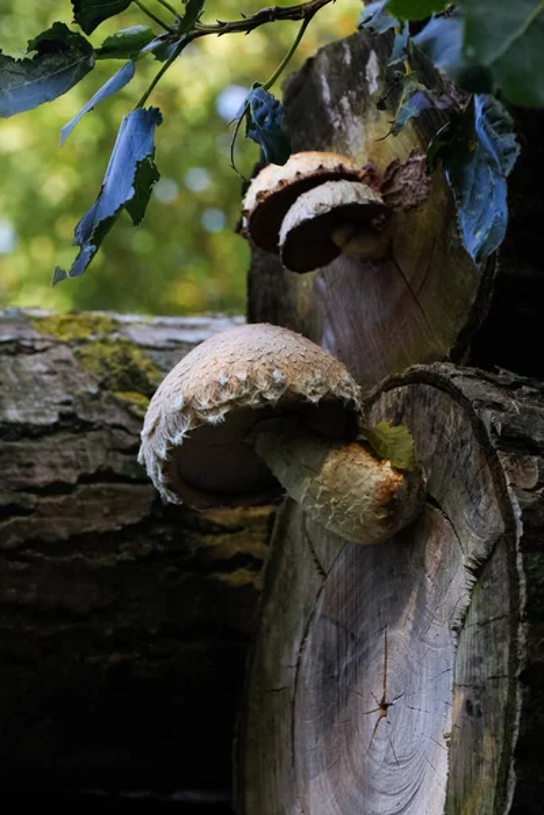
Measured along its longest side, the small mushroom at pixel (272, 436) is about 157 millimetres.
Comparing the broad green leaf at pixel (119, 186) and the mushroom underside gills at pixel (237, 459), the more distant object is the mushroom underside gills.
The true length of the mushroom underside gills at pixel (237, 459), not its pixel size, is 114 millimetres.
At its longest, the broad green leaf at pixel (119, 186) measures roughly 103 millimetres.
